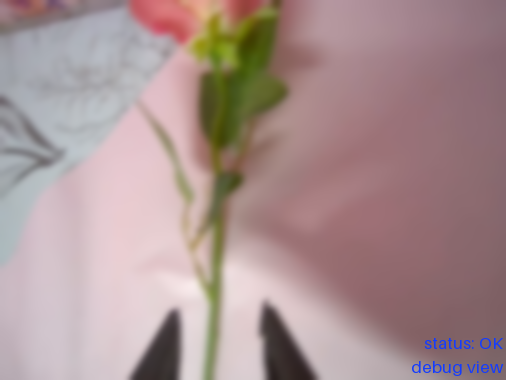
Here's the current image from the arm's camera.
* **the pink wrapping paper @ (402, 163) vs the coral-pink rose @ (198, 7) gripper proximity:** The pink wrapping paper
